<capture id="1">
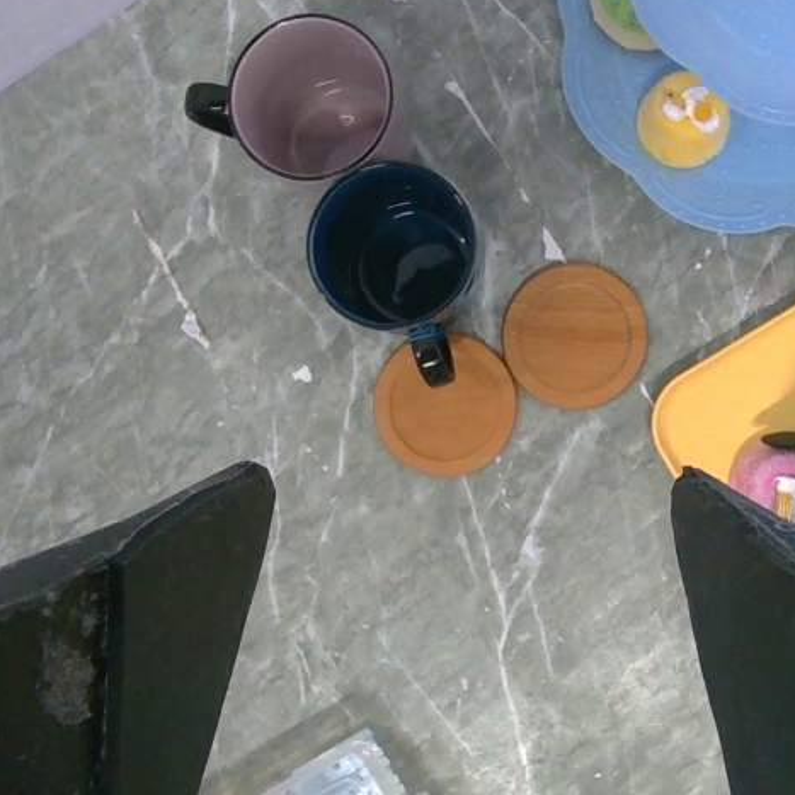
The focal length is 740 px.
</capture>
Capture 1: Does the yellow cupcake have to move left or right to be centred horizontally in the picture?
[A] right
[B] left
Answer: [B]
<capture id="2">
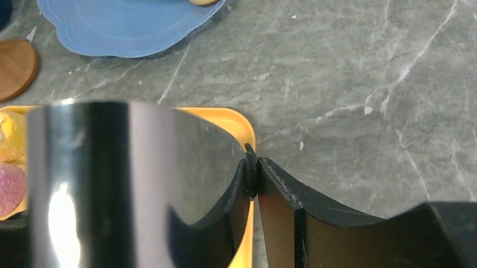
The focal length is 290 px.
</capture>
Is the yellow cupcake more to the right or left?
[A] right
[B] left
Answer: [B]
